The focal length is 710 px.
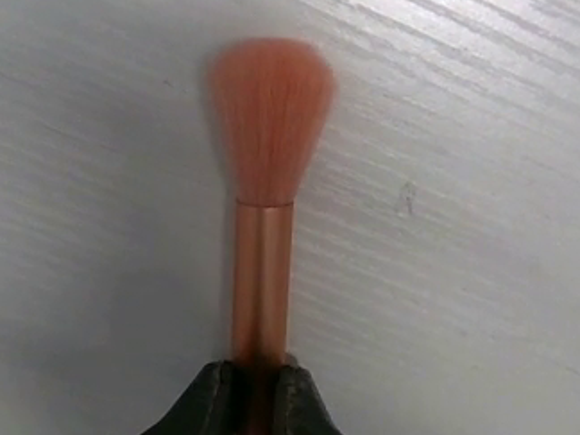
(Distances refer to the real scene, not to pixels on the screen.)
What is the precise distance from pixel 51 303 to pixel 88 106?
1.58 inches

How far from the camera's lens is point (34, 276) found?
0.453 ft

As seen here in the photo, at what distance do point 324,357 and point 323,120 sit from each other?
0.049 m

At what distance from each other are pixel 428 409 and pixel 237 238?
58 mm

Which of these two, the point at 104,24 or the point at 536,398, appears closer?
the point at 104,24

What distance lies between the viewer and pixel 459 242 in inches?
5.59

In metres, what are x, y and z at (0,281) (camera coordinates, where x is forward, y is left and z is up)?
(0.138, 0.057, -0.013)

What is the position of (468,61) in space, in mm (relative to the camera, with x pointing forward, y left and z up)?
(133, -32, 28)

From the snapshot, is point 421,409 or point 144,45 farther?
point 421,409

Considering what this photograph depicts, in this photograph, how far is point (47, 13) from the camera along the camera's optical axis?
0.126 m

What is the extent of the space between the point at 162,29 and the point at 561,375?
0.109 m

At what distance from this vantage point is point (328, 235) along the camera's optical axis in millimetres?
140

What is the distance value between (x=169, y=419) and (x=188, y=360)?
0.129 ft

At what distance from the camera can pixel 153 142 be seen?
0.436ft

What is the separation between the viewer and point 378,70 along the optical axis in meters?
0.132

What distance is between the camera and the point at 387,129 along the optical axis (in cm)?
13.5

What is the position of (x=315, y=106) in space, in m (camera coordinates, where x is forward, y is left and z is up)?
(0.131, -0.005, 0.020)

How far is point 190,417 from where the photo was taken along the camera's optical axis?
107 mm

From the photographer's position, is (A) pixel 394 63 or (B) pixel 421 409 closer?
(A) pixel 394 63

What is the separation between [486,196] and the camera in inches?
5.50
